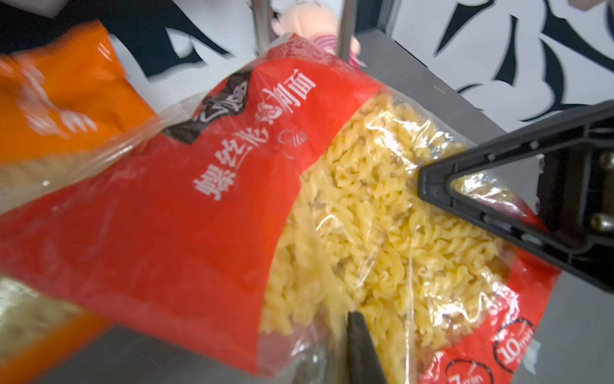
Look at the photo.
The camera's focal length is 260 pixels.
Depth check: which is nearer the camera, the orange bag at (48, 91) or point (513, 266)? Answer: point (513, 266)
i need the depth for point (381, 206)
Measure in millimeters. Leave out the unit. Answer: 124
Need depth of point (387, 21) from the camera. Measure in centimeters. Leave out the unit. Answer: 60.4
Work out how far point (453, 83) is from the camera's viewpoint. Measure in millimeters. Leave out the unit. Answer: 548
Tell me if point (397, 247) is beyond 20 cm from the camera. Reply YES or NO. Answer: NO
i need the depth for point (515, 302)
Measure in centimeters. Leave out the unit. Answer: 11.3
